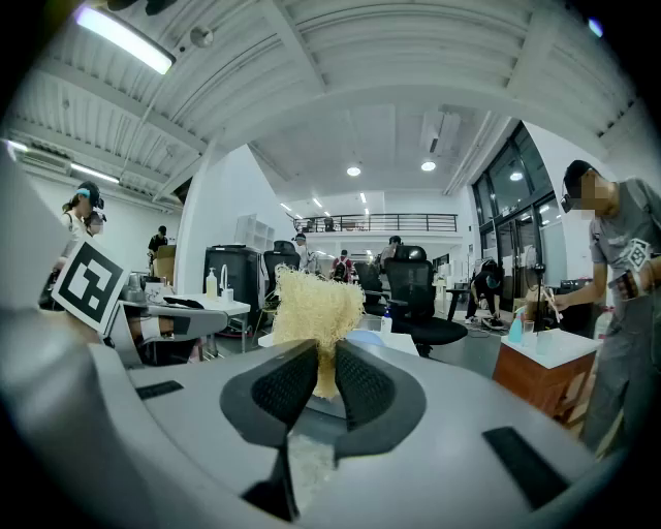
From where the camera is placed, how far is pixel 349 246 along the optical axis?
646.7 centimetres

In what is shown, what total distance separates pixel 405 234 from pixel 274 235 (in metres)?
4.68

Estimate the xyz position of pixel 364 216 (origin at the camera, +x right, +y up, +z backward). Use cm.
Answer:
(147.1, 195.7, -637.8)

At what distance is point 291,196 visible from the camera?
7.05 m

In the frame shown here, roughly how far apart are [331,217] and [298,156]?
2.92m

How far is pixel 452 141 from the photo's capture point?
3159mm

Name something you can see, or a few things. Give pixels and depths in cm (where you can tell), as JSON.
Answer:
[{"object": "yellow sponge", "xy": [315, 306], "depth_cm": 10.4}, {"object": "person", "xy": [620, 259]}]

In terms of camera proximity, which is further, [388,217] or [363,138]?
[388,217]

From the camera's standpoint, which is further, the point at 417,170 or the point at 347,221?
the point at 347,221

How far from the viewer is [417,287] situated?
4.413 ft

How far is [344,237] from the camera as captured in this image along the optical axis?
21.005ft

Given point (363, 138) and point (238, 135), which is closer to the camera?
point (238, 135)

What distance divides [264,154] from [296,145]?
1477mm

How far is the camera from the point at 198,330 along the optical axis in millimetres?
136

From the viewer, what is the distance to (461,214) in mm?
4601

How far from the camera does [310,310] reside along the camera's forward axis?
0.345 feet

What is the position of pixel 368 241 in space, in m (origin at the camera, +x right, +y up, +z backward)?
(1.560, 0.857, -6.123)

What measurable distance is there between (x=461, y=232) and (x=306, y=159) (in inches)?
260.66
